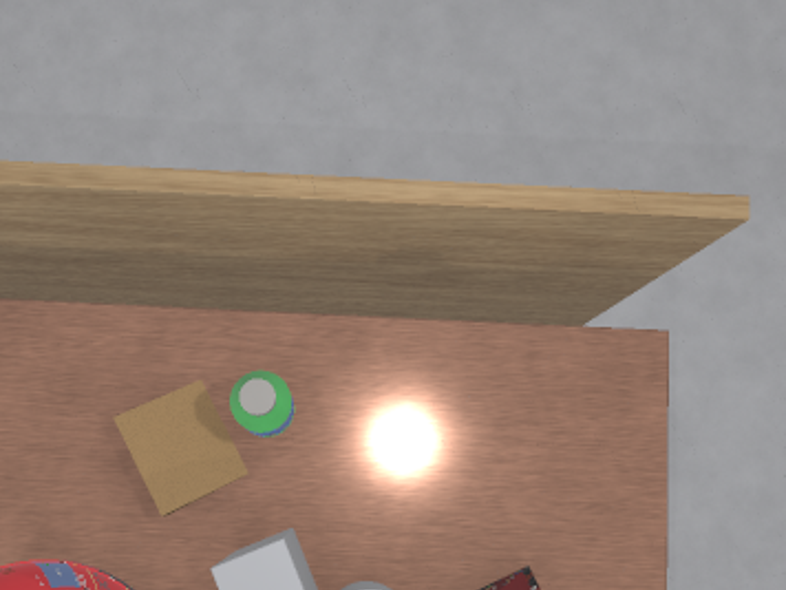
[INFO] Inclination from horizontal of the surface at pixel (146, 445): 21 deg
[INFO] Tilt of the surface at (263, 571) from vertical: 90 deg
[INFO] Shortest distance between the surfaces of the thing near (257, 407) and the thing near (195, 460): 16 mm
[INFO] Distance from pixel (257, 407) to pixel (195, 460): 133 mm
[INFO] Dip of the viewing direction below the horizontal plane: 77 deg
